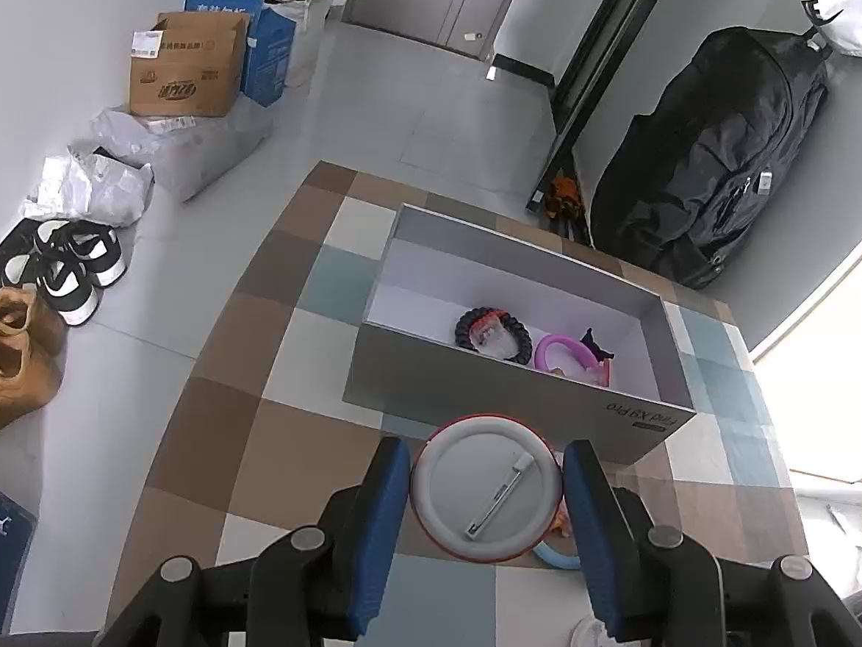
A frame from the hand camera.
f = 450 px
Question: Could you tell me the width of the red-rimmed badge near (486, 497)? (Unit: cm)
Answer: 4.0

